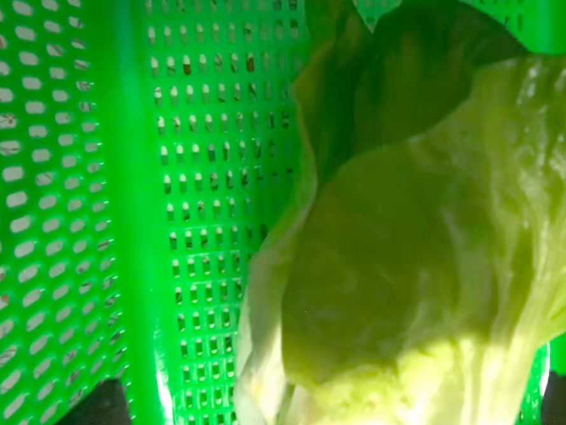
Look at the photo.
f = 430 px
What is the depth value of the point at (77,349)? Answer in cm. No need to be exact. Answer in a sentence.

The point at (77,349) sits 18 cm from the camera.

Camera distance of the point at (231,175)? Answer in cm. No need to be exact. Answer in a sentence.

Looking through the camera, the point at (231,175) is about 20 cm away.

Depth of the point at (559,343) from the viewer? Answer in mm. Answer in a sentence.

The camera sees the point at (559,343) at a depth of 221 mm.

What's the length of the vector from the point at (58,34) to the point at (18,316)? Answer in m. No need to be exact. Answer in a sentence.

Measured point to point, the point at (58,34) and the point at (18,316) are 0.09 m apart.

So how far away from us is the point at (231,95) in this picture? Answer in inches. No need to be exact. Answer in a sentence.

From where the picture was taken, the point at (231,95) is about 7 in away.

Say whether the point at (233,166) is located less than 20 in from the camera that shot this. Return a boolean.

true

